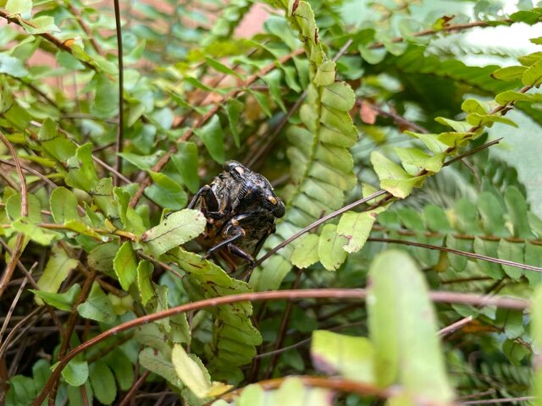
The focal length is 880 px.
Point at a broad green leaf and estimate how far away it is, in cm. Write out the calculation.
Position in the image: (406, 329)
Endpoints: (385, 251), (426, 400)
Size in the image = sqrt((426 - 385)^2 + (400 - 251)^2) = 155 px
Physical size: about 2.6 cm
Depth = focal length * physical size / size in the image = 880 * 2.6 / 155 = 14.8 cm
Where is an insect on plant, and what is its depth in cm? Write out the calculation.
Position in the image: (237, 214)
Endpoints: (232, 270), (242, 165)
Size in the image = sqrt((242 - 232)^2 + (270 - 165)^2) = 105 px
Physical size: about 2.7 cm
Depth = focal length * physical size / size in the image = 880 * 2.7 / 105 = 22.6 cm
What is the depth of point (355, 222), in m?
0.220
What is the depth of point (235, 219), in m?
0.223
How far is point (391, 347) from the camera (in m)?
0.146
